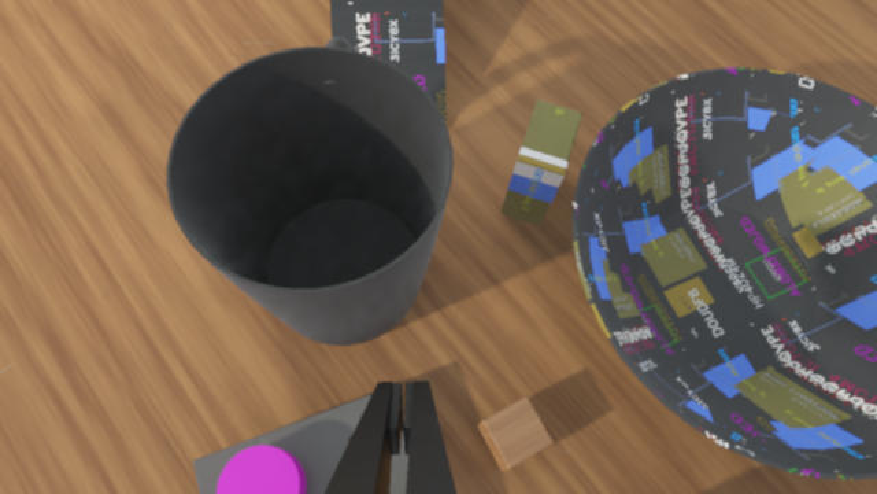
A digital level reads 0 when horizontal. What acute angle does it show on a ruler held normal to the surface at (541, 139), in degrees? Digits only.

90

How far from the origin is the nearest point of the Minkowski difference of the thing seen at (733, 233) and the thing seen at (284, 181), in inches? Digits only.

2

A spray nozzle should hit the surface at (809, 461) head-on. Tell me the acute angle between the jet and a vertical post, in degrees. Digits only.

58

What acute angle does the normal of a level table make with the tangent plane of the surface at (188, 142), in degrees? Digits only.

3

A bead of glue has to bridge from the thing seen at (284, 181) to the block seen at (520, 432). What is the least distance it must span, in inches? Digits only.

2

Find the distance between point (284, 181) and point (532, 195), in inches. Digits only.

5

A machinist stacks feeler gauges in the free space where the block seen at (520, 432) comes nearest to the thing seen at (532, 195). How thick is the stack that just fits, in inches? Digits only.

4

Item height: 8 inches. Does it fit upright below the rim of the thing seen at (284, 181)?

No.

